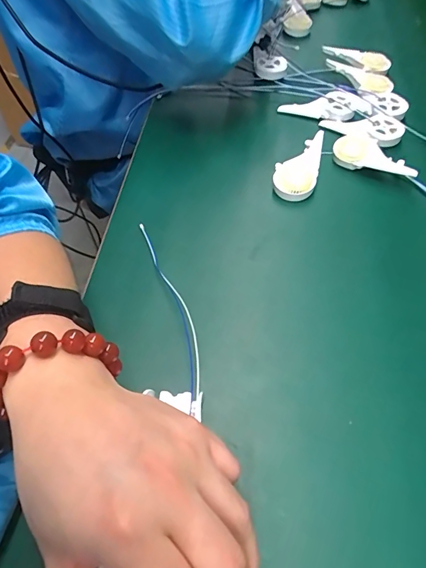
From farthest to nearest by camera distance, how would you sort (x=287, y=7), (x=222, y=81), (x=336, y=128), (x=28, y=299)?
(x=287, y=7)
(x=222, y=81)
(x=336, y=128)
(x=28, y=299)

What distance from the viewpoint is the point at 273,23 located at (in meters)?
0.635

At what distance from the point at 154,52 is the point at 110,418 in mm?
400

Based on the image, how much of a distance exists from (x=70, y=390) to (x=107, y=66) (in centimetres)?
47.4

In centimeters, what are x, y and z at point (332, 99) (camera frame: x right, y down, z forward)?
(14.9, -23.0, 48.2)

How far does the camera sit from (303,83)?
1.720 feet

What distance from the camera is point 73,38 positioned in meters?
0.509

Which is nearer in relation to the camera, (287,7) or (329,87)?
(329,87)

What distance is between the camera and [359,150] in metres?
0.432

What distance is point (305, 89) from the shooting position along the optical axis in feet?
1.690

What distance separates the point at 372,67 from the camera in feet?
1.790

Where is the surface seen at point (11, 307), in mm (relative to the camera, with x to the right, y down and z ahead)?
(-121, 14, 233)

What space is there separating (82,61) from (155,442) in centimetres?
52.9

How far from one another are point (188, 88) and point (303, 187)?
0.254 metres

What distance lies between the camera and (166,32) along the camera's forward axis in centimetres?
39.5

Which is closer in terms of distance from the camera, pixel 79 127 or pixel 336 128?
pixel 336 128

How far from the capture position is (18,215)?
0.969 ft

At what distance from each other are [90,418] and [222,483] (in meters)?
0.074

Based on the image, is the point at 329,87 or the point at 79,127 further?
the point at 79,127

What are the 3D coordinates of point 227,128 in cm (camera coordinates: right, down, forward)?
(1.9, -19.8, 49.1)

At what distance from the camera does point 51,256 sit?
0.294 m

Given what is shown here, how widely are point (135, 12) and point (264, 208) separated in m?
0.245

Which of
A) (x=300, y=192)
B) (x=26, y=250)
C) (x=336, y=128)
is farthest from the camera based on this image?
(x=336, y=128)
